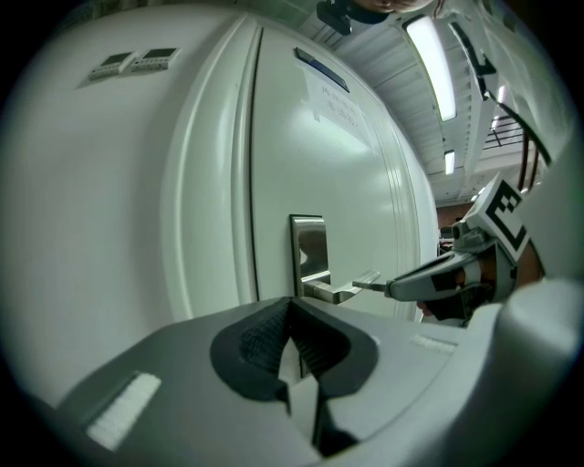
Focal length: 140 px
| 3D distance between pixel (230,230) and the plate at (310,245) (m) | 0.125 |
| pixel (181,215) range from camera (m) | 0.123 |
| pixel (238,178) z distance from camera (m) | 0.177 |
